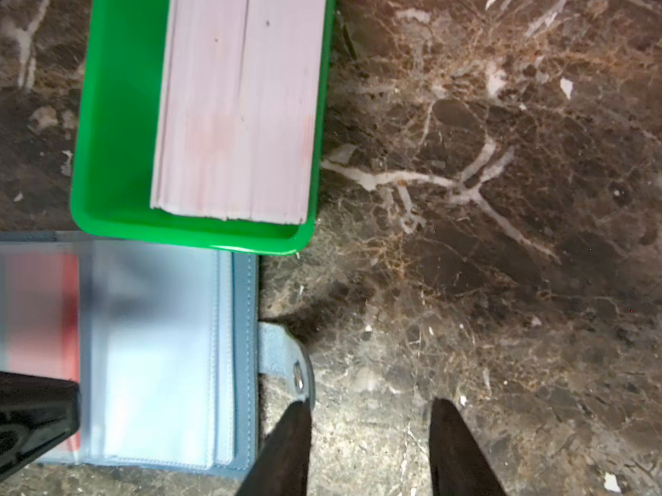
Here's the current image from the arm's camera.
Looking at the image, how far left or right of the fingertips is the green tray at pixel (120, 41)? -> For the green tray at pixel (120, 41): 0.101 metres to the left.
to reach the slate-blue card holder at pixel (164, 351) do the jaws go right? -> no
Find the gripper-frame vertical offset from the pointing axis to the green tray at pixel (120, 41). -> For the arm to point straight at the green tray at pixel (120, 41), its up/down shift in the gripper frame is 0.078 metres up.
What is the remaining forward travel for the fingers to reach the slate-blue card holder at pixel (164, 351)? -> 0.063 metres along the approach axis.
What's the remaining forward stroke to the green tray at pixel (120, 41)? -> Still 0.099 metres.
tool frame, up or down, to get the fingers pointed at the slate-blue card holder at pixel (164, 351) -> In the gripper's own frame, pointing straight at the slate-blue card holder at pixel (164, 351) requires the gripper to move down.
